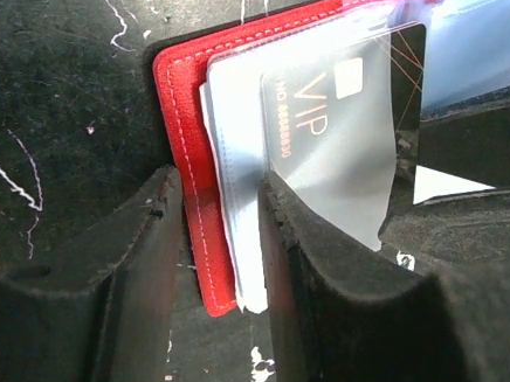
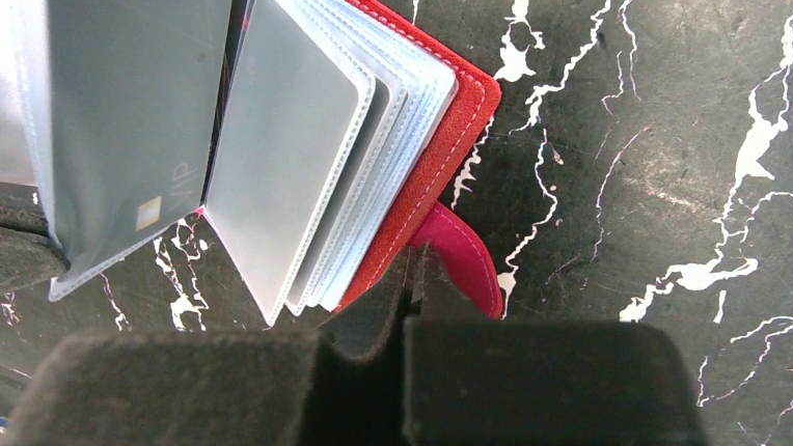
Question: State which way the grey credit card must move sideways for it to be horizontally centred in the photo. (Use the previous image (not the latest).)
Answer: left

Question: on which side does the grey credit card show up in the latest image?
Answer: left

